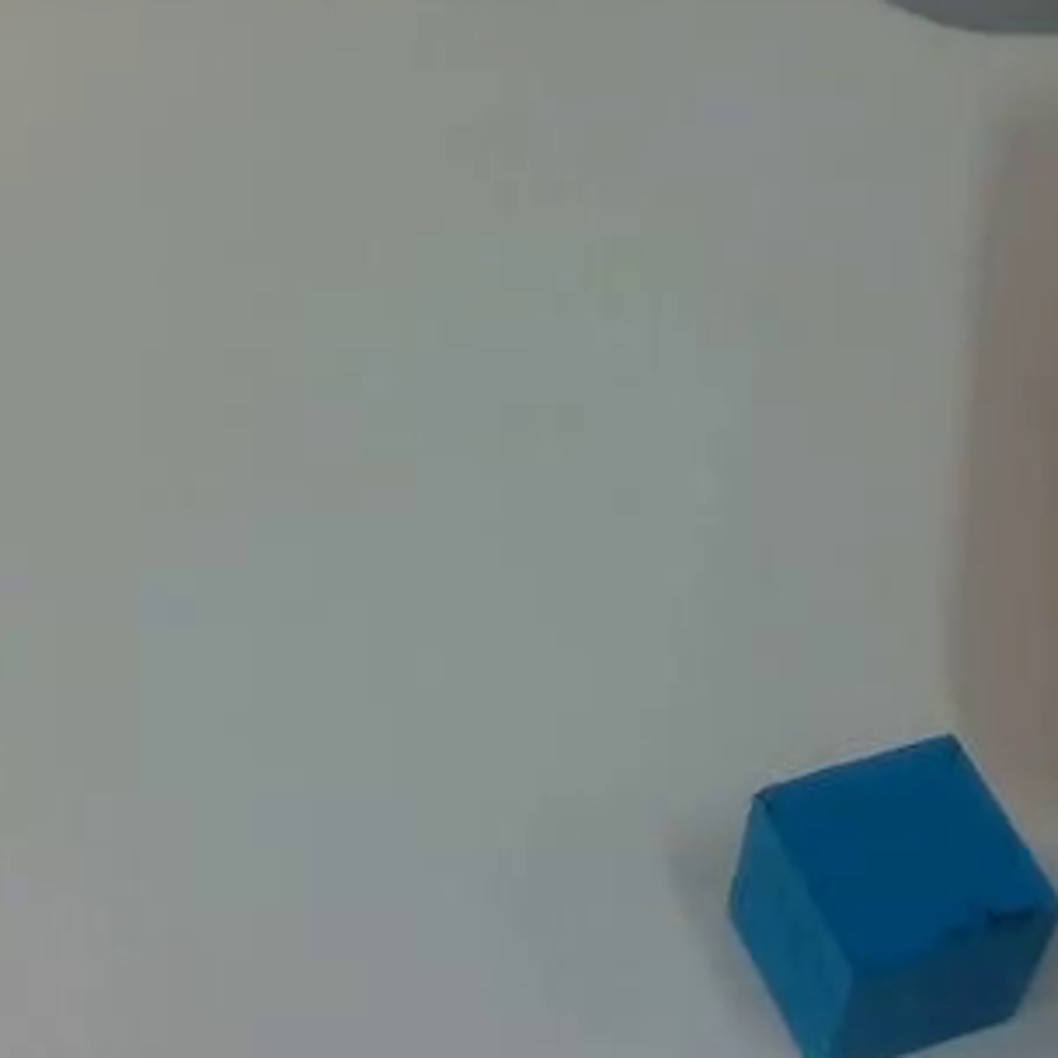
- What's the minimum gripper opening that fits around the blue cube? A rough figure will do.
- 69 mm
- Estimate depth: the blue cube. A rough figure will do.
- 443 mm
